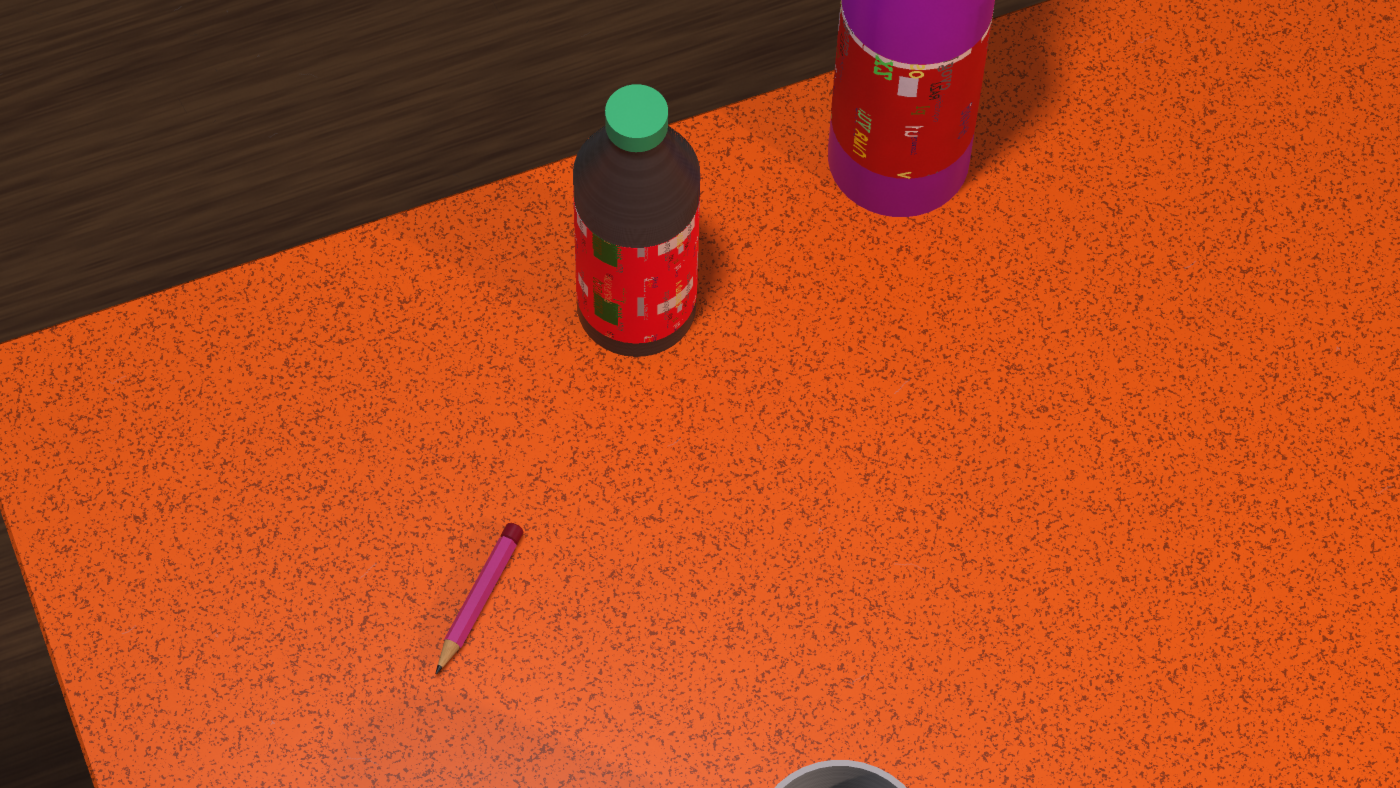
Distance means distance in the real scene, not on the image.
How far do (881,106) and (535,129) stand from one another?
0.993 m

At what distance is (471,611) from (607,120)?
0.261 m

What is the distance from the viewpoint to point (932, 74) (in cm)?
183.7

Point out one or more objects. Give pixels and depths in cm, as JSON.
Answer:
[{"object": "bottle", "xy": [636, 227], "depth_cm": 180.2}]

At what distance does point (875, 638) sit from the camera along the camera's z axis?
1.849 meters

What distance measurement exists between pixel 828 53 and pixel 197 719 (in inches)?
46.57

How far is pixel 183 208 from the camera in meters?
2.800

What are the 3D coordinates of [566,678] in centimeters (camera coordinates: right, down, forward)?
(-6.6, 14.1, 183.7)

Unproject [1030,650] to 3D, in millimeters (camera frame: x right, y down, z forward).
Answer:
(165, 128, 1848)

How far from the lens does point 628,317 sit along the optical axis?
74.12 inches

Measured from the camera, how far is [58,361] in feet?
6.279

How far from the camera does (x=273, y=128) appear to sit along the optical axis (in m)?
2.833

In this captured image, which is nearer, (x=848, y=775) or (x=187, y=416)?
(x=848, y=775)

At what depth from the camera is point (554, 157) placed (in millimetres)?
2825

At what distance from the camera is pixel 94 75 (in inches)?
112.31

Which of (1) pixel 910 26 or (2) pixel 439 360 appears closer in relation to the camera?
(1) pixel 910 26

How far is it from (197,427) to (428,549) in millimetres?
138
